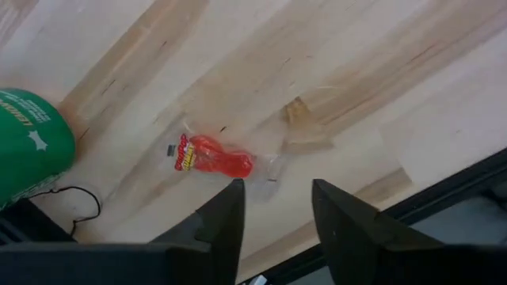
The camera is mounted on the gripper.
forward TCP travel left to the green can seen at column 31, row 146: 33 mm
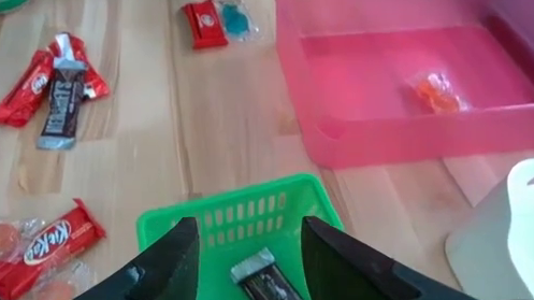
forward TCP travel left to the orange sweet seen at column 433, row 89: 230 mm
